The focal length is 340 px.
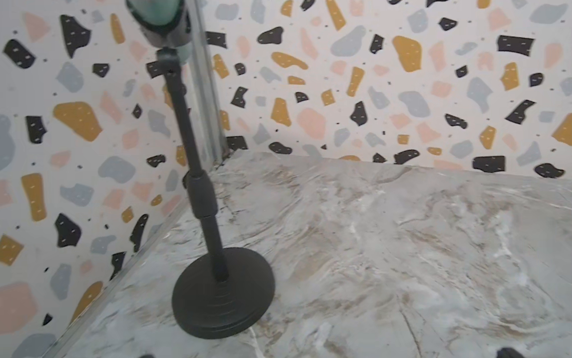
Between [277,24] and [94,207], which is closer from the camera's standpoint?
[94,207]

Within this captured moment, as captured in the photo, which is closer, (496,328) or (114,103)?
(496,328)

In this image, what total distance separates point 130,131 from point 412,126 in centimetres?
46.3

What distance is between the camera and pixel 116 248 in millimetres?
515

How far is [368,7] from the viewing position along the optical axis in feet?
1.71

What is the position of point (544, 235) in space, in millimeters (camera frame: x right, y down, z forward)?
(356, 73, 422)

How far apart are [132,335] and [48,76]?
0.924 feet

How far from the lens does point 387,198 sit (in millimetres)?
522

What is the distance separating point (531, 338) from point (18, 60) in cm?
58.7

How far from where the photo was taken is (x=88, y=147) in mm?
462

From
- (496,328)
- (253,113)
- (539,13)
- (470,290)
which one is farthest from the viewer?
(253,113)

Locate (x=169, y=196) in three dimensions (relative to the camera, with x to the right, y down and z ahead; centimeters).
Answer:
(-20.0, 3.0, 61.9)

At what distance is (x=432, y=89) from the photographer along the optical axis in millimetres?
549

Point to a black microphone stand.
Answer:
[223, 292]

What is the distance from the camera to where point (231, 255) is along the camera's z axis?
1.401ft

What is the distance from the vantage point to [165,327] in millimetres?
376

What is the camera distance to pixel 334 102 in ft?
2.02

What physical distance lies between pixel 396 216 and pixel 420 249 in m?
0.07
